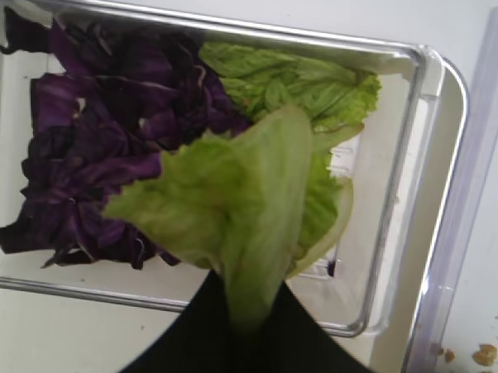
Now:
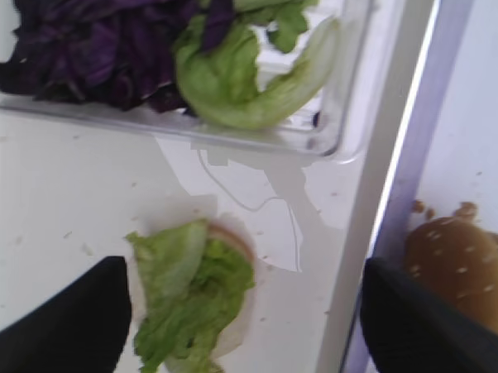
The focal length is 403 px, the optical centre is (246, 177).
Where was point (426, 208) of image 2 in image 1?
[445, 351]
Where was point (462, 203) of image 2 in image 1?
[481, 346]
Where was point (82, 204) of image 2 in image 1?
[86, 351]
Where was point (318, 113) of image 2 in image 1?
[334, 264]
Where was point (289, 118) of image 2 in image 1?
[305, 266]
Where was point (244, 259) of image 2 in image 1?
out of view
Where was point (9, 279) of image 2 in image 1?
out of view
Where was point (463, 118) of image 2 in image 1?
[480, 264]
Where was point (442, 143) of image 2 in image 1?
[460, 288]
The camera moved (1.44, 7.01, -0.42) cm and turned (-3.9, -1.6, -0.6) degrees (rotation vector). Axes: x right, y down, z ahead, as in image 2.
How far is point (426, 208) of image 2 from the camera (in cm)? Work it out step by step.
Match in image 1: (445, 351)
Lens distortion: small
With the camera's turn undone = (445, 351) rotated by (3.9, 1.6, 0.6) degrees = (452, 324)
Shift in y = 324 - 208 = 116 px
Pixels from centre = 324 - 177 = 147 px
Depth = (focal length * move down - pixels from centre * move ahead) / shift = (403 * 7.01 - 147 * (-0.42)) / 116 = (2825.03 - (-61.74)) / 116 = 2886.77 / 116 = 24.9 cm
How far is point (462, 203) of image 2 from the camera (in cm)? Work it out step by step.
Match in image 1: (481, 346)
Lens distortion: small
With the camera's turn undone = (481, 346) rotated by (3.9, 1.6, 0.6) degrees = (488, 320)
Shift in y = 320 - 203 = 117 px
Pixels from centre = 320 - 177 = 143 px
Depth = (focal length * move down - pixels from centre * move ahead) / shift = (403 * 7.01 - 143 * (-0.42)) / 117 = (2825.03 - (-60.06)) / 117 = 2885.09 / 117 = 24.7 cm
